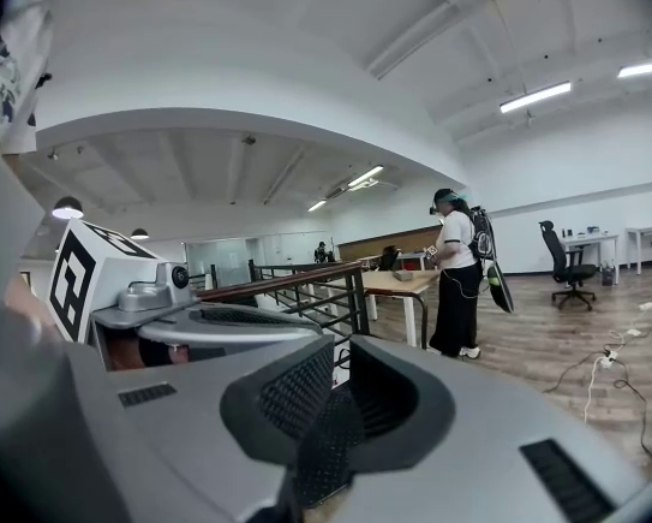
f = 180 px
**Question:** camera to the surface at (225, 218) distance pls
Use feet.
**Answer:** roughly 20.2 feet

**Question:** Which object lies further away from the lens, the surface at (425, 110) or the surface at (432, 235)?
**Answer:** the surface at (432, 235)

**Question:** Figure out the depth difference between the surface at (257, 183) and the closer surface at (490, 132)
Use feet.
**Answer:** roughly 9.4 feet

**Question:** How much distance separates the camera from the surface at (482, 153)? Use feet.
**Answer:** roughly 9.2 feet

